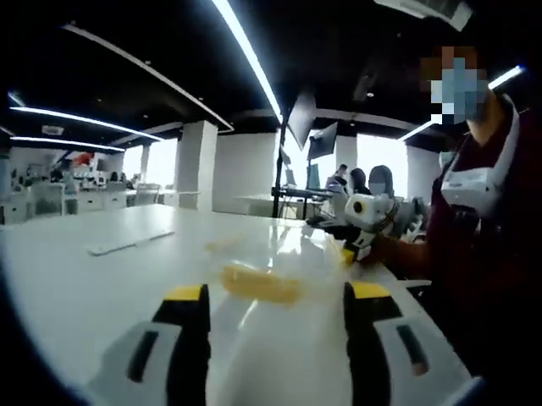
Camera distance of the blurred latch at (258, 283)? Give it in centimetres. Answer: ~13 cm
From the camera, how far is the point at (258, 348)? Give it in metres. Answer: ~0.13 m
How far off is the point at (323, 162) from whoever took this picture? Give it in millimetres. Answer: ~4848 mm
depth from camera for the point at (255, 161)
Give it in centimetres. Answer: ~511 cm
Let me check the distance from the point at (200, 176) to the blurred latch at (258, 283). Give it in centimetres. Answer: ~464 cm
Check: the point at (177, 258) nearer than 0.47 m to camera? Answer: yep
